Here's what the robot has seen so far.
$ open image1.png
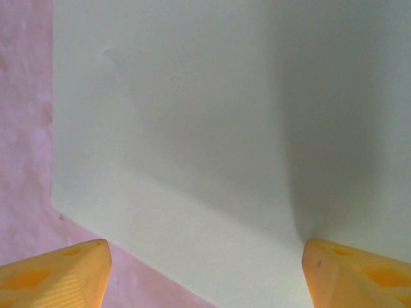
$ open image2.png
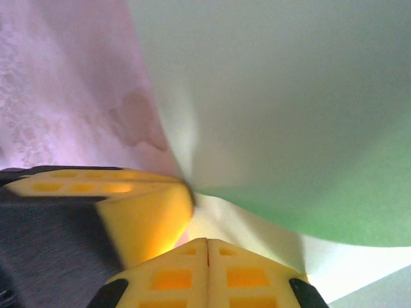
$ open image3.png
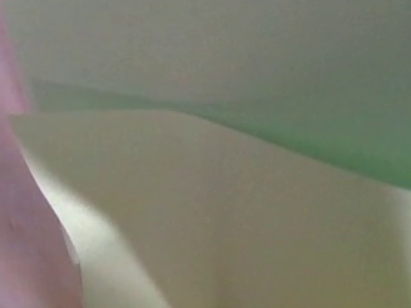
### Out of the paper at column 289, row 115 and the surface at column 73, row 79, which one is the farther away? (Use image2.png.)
surface at column 73, row 79

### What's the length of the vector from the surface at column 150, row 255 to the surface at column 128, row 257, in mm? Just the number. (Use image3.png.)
6

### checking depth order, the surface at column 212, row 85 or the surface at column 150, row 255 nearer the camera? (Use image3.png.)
surface at column 212, row 85

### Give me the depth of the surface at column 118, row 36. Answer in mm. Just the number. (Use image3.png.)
82

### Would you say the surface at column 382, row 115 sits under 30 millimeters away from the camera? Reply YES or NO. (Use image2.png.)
NO

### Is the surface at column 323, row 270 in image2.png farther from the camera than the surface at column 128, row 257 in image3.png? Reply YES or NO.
NO

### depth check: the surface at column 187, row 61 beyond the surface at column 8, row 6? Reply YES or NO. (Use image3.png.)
NO

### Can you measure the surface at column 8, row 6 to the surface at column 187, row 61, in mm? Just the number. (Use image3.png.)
39

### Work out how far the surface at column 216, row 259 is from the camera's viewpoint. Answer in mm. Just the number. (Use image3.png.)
86

